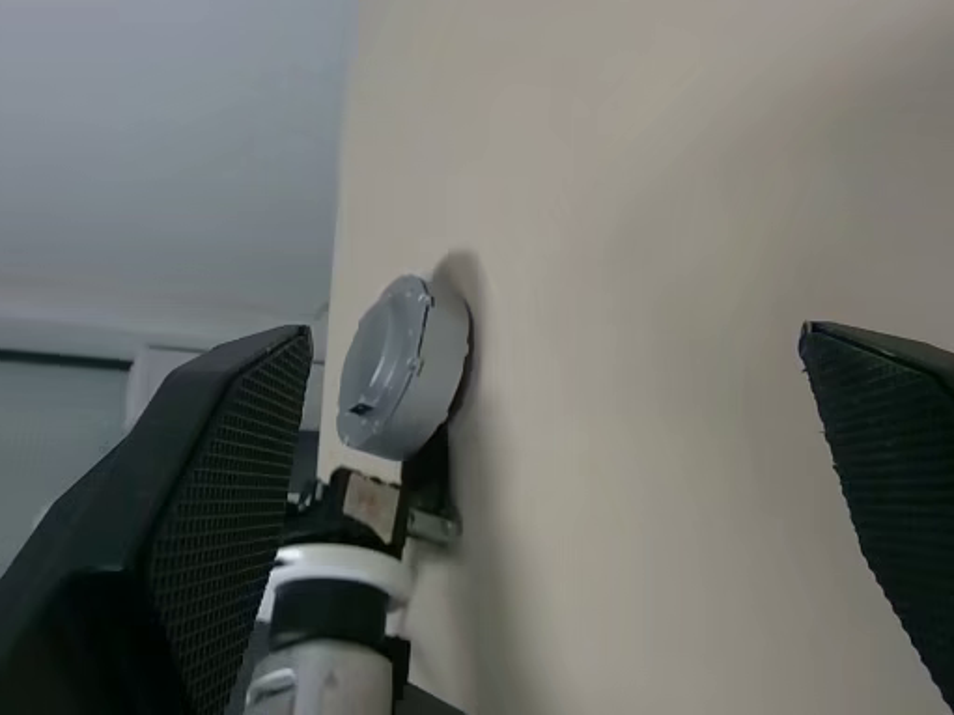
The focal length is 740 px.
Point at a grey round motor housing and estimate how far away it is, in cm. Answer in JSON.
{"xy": [406, 361], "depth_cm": 34.9}
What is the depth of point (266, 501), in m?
0.083
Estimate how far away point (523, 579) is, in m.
0.290
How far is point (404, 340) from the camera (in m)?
0.356
